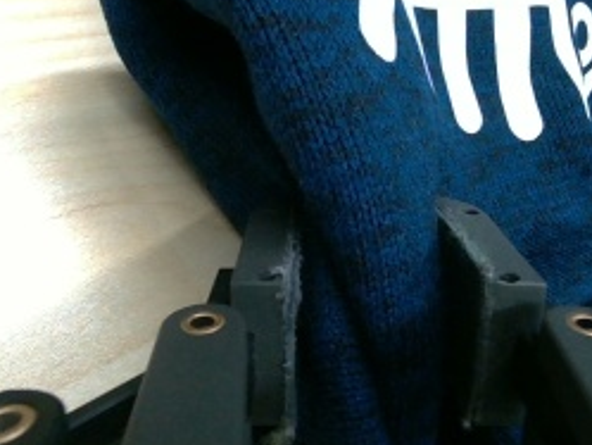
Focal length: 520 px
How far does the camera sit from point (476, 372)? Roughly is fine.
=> About 8 centimeters.
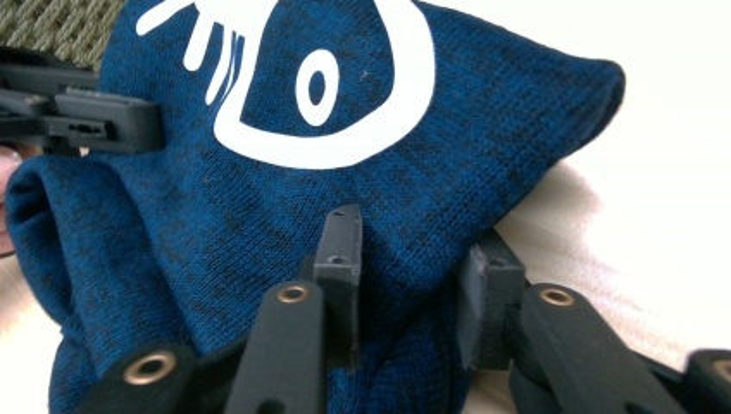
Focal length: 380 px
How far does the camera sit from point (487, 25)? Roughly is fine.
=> About 9 centimeters.
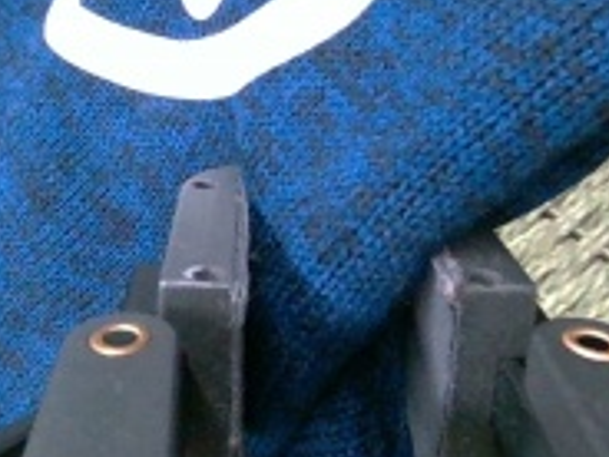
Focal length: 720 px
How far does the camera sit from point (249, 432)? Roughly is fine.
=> About 9 centimeters.
